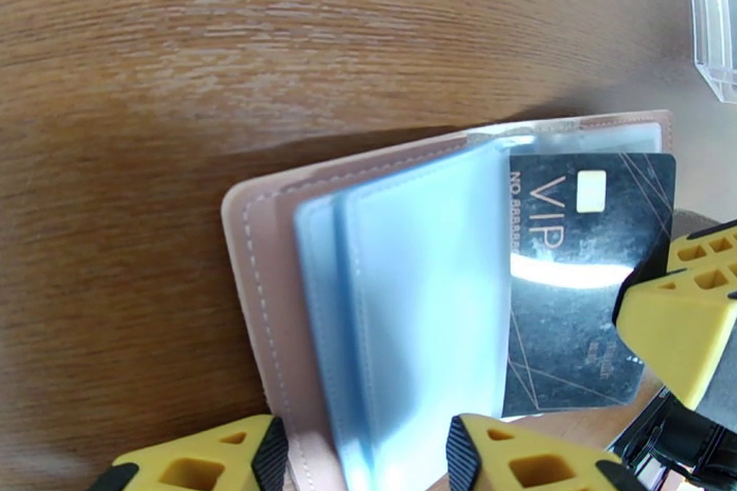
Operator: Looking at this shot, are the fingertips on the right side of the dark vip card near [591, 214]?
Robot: No
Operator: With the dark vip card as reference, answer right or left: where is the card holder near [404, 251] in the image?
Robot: Left
